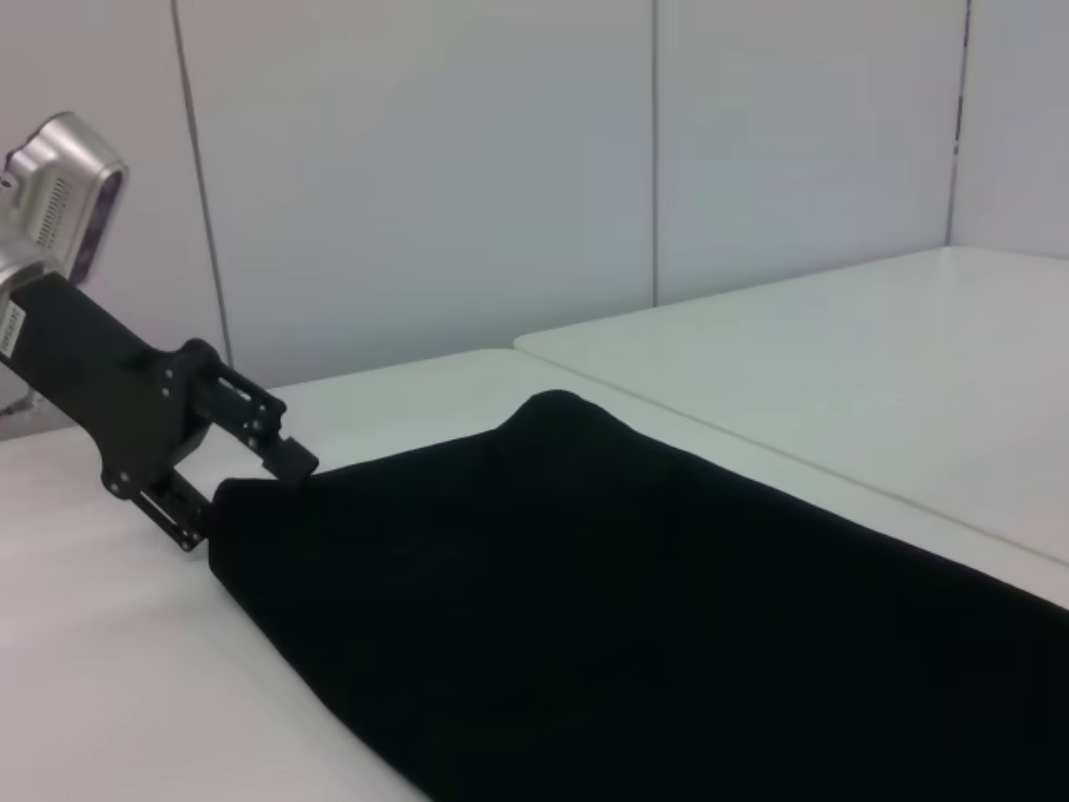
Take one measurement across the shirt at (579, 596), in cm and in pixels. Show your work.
Physical span ≈ 34.6 cm
Edges: (233, 596), (1033, 596)
Span in the image = 1033 - 233 = 800 px
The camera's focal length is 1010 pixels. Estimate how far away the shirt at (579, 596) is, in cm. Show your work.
Depth = focal length * physical span / span in the image = 1010 * 34.6 / 800 = 43.7 cm
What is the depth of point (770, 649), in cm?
40.1
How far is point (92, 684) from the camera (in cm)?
40.2
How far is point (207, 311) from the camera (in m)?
0.800
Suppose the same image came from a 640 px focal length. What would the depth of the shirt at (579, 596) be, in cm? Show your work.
Depth = focal length * physical span / span in the image = 640 * 34.6 / 800 = 27.7 cm
